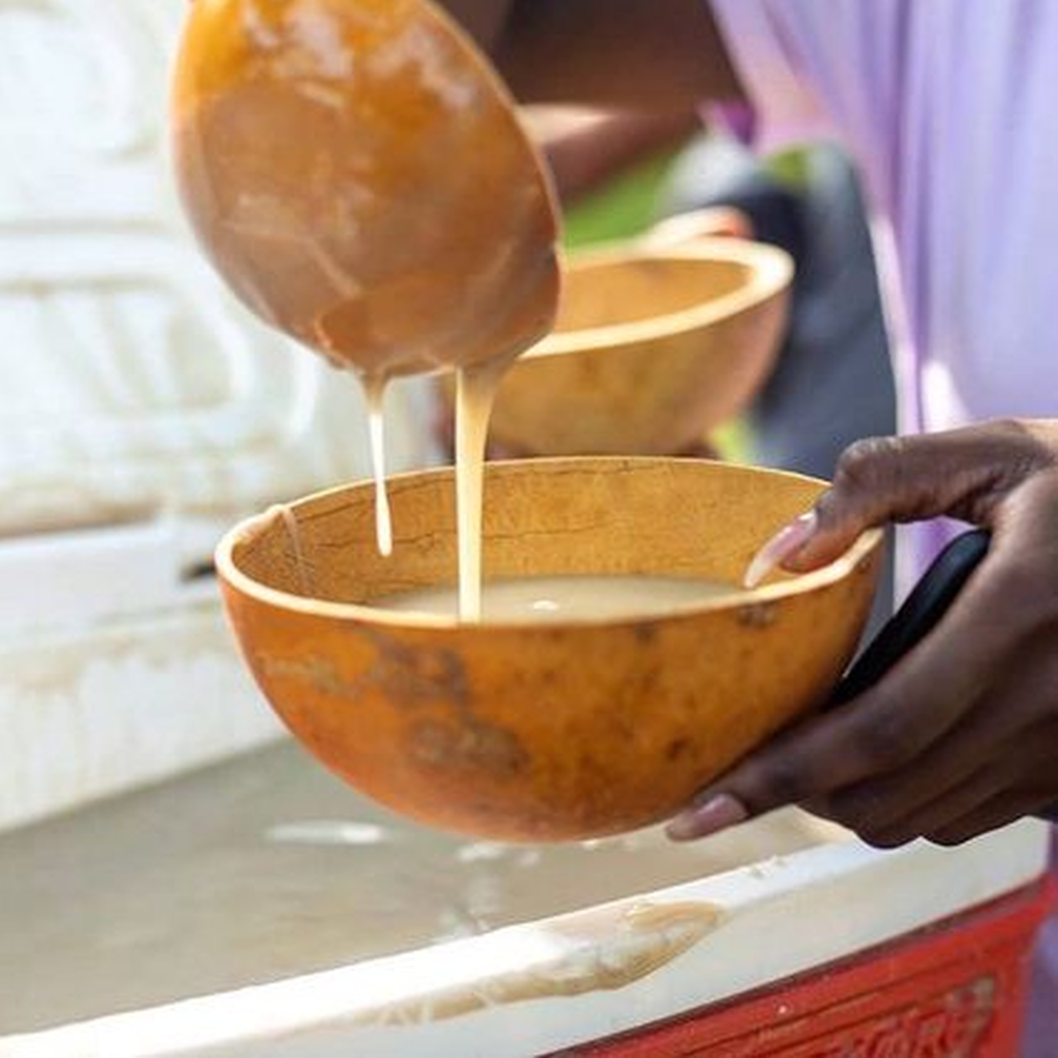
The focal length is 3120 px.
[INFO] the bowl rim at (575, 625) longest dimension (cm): 18.6
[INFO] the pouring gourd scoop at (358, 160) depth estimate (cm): 85.2
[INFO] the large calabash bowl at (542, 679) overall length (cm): 17.0
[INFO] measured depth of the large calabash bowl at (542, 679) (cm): 83.9
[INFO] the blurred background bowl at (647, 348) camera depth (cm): 125.1
